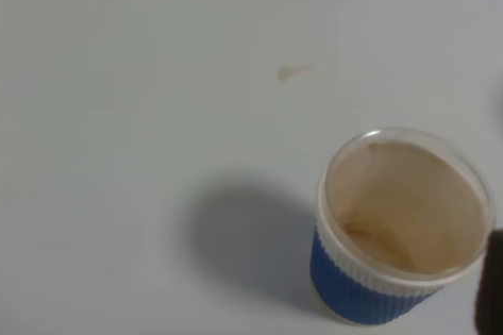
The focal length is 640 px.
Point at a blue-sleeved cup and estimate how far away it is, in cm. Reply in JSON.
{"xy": [405, 213], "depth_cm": 31.7}
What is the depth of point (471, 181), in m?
0.274
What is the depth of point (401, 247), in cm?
33.6
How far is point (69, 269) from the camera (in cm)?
34.7
